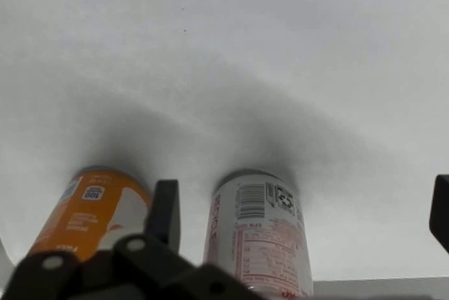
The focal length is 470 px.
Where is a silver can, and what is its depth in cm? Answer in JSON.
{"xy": [255, 232], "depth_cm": 23.3}
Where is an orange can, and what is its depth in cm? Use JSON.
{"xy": [94, 209], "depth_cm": 24.9}
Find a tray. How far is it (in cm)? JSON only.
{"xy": [381, 46], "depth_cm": 24.3}
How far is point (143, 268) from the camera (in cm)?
10.7
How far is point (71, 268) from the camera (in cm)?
10.7
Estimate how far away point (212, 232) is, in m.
0.250
